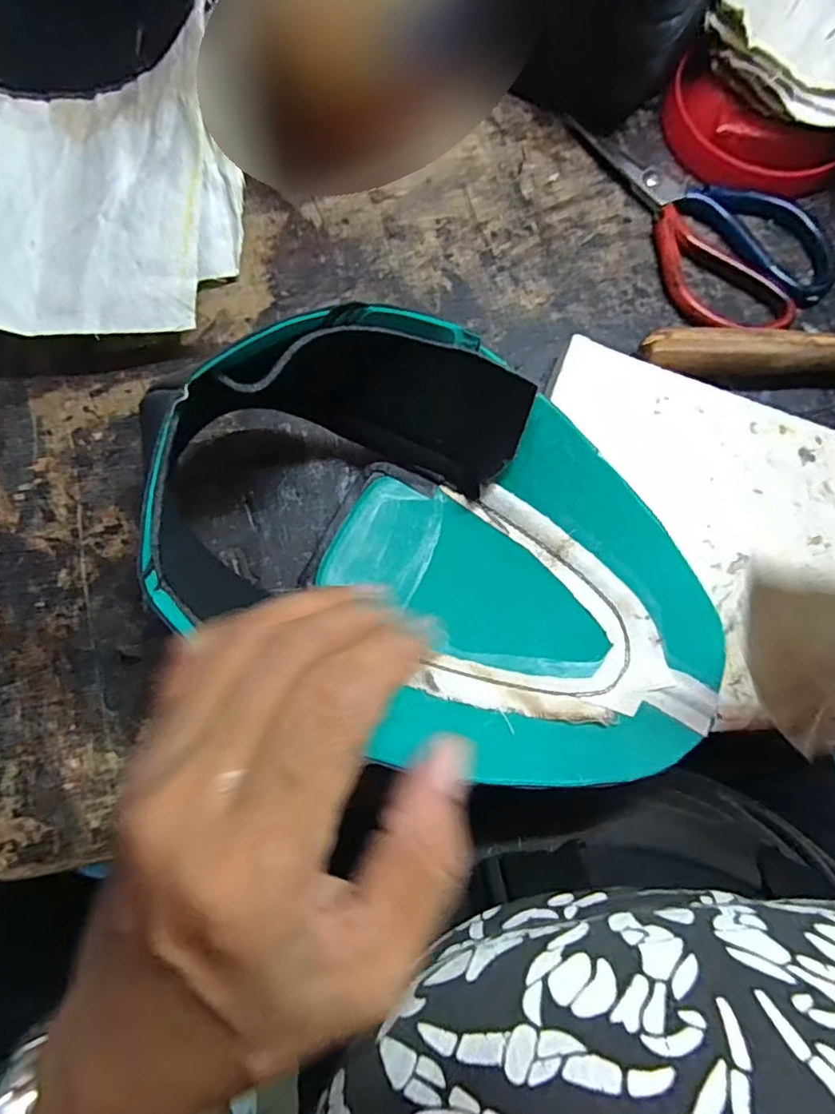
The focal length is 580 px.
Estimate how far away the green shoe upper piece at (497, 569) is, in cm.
25.1
